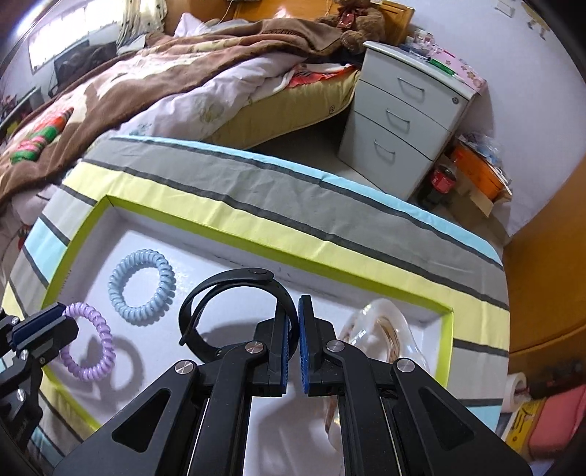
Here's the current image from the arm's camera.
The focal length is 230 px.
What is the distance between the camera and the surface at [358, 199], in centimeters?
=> Somewhere near 19.6 cm.
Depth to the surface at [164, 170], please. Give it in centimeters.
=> It's roughly 19.3 cm from the lens.
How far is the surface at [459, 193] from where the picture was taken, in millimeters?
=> It's about 773 mm away.
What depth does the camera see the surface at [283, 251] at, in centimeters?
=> It's about 12.6 cm away.
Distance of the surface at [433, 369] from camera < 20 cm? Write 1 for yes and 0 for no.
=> 1
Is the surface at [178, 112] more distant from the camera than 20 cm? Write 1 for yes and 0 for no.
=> 1
